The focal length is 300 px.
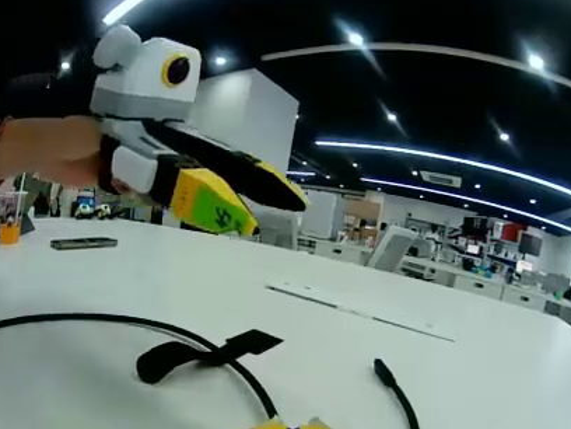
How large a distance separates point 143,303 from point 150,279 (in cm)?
10.6

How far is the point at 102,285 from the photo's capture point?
0.322 m

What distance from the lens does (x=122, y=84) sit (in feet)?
0.547

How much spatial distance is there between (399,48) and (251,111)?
163.6cm

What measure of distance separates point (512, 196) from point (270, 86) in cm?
554.0

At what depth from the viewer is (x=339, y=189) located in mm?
5705

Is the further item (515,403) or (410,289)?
(410,289)

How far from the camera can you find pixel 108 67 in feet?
0.562

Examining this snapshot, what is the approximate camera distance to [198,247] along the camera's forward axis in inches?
31.86

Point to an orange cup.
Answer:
(9, 233)

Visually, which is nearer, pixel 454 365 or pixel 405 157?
pixel 454 365

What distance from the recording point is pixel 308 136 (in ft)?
17.207

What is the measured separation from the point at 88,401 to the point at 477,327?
517mm

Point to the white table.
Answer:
[538, 403]

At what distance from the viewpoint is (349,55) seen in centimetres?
283.5

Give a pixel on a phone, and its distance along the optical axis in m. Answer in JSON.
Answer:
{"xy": [81, 244], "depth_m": 0.545}

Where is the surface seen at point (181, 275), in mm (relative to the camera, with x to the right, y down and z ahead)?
(-167, 92, 444)

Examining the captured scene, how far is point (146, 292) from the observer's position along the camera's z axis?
12.88 inches

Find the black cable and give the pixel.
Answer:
(55, 317)

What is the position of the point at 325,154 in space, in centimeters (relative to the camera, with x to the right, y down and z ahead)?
(75.7, -117.4, 563.9)

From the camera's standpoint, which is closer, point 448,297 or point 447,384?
point 447,384
